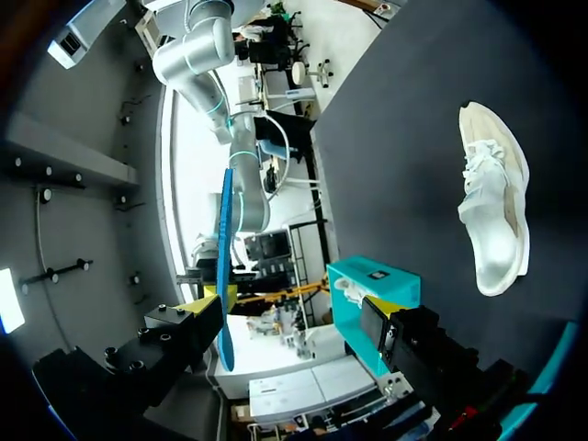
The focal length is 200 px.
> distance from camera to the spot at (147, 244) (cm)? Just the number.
245.1
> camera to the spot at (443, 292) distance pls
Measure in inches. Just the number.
13.0
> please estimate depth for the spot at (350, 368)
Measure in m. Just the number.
2.421
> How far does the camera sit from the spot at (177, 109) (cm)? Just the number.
274.3
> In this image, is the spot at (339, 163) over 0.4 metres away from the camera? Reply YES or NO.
YES
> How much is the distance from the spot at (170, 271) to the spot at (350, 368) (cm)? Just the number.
327.8
